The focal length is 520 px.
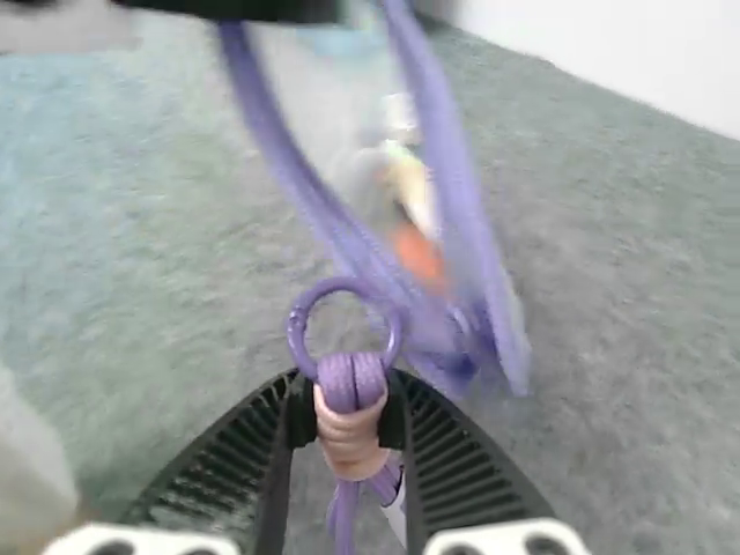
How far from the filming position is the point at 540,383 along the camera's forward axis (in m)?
0.273

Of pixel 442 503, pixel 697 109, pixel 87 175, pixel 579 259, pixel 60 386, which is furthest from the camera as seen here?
pixel 697 109

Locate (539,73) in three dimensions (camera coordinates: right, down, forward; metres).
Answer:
(0.149, -0.194, 0.495)

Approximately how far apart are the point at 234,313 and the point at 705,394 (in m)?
0.257

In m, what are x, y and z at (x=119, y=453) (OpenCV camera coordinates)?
(-0.123, 0.082, 0.246)

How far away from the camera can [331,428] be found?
0.384ft

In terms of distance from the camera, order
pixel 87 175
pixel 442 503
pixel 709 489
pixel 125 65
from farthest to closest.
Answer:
1. pixel 125 65
2. pixel 87 175
3. pixel 709 489
4. pixel 442 503

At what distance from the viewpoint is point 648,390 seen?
0.890ft

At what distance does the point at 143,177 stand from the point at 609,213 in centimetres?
33.6

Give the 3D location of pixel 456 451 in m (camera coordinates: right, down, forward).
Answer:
(0.013, 0.031, 0.094)

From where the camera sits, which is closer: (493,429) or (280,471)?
(280,471)

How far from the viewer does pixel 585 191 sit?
0.379 metres

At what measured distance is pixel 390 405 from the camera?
119 millimetres

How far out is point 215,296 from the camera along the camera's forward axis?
31.0 cm

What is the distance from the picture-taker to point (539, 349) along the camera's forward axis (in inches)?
11.30

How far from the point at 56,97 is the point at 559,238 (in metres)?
0.443

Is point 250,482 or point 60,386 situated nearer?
point 250,482

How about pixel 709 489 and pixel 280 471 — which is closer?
pixel 280 471

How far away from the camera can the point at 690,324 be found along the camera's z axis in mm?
300

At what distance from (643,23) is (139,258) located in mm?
431

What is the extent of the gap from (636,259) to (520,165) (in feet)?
0.373

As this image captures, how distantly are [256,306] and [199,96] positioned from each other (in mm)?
252

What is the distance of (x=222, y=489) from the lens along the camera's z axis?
8.5cm
